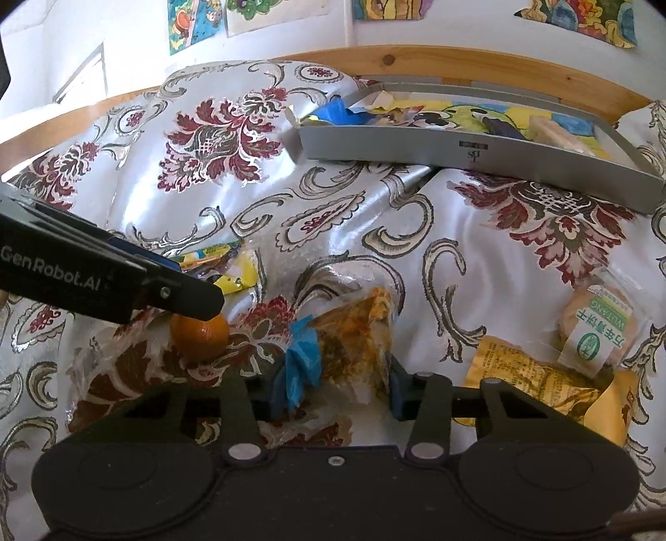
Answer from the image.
Query: So how far away from us is point [453, 174] in this picture?
Result: 22.8cm
Query: Which is nearer to the camera, would you say: point [312, 198] or the small orange fruit at [200, 339]?
Result: the small orange fruit at [200, 339]
Query: Is the gold packet at [529, 379] nearer the camera than point [500, 311], or is it the reverse?
Result: the gold packet at [529, 379]
Query: Between point [222, 281] and point [115, 270], which is further from where the shot was taken?
Result: point [222, 281]
Query: Point [544, 432] or point [263, 340], farther from camera?
Result: point [263, 340]
Query: What's the as-the-crow-flies distance from the gold packet at [529, 379] to point [500, 311]?
Result: 4.8cm
Query: I want to know how far the small orange fruit at [200, 339] is from point [312, 198].
Result: 16.6cm
